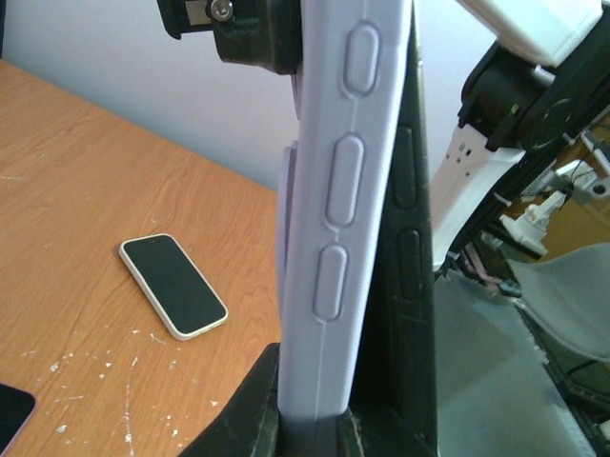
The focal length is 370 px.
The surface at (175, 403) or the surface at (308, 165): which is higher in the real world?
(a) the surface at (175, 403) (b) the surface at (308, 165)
b
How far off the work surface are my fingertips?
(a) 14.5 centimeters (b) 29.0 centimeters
b
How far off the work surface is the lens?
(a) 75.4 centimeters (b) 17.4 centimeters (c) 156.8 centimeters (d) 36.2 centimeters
d
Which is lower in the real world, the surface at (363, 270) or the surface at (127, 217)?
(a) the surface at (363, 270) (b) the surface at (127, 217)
b
